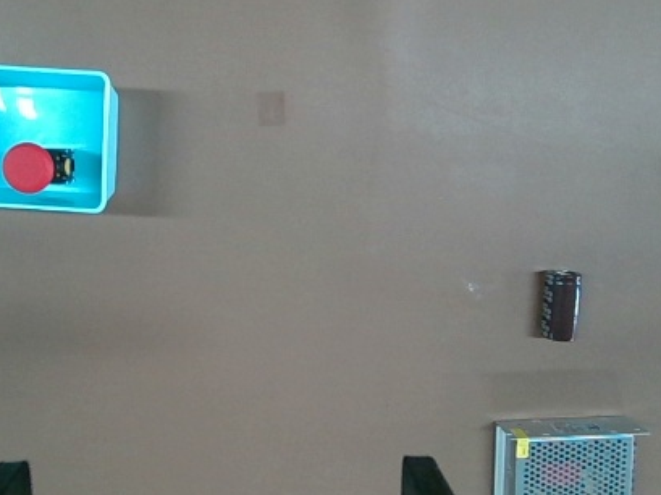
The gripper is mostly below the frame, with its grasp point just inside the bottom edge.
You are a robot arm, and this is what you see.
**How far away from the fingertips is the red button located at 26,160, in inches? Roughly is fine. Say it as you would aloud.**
Fifteen inches

